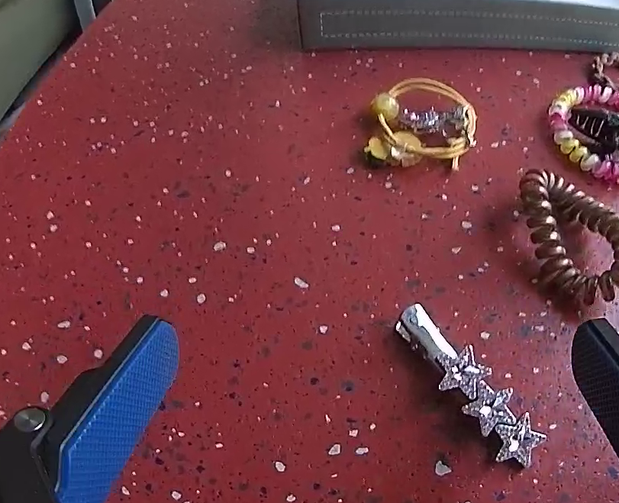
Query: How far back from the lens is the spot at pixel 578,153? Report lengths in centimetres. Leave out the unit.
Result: 18.2
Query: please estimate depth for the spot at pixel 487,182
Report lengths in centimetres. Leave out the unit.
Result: 18.7
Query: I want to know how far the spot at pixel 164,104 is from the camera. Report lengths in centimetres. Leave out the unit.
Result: 23.8
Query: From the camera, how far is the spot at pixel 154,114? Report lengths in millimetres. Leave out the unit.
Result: 233
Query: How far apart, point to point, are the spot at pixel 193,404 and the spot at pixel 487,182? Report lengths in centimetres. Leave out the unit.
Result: 14.4
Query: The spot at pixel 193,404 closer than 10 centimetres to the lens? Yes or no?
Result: No
